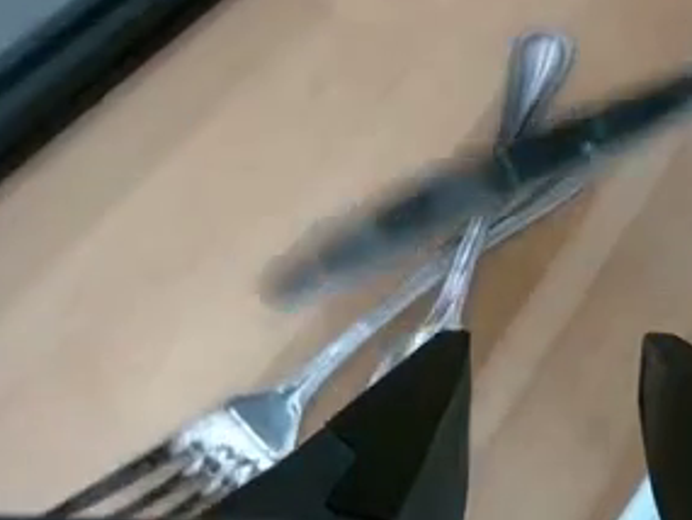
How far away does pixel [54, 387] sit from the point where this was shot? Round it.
9 in

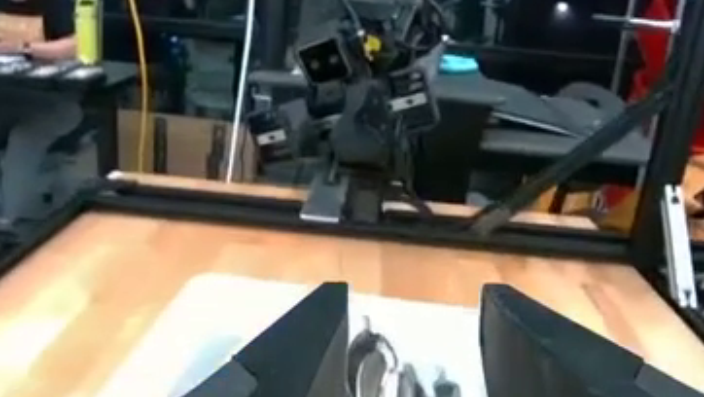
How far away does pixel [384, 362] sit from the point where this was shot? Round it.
19 in

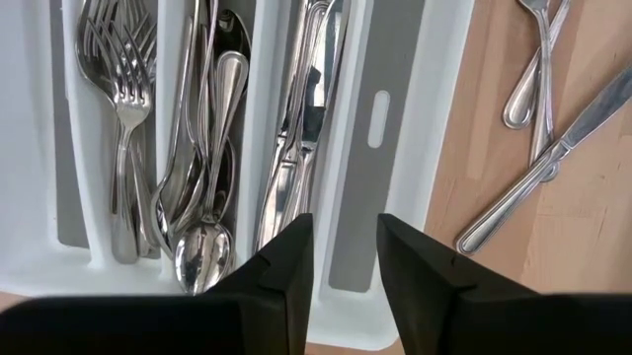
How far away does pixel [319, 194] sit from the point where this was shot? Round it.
10 in

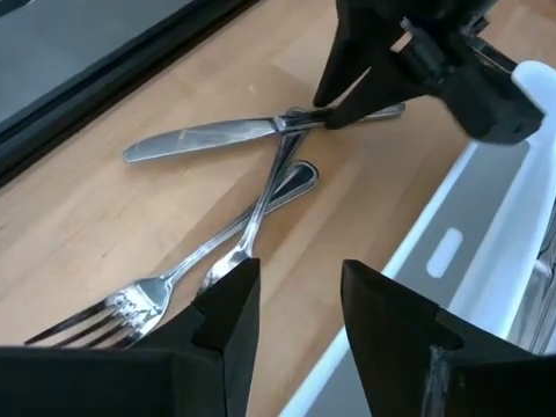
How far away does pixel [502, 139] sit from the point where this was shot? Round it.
7 in

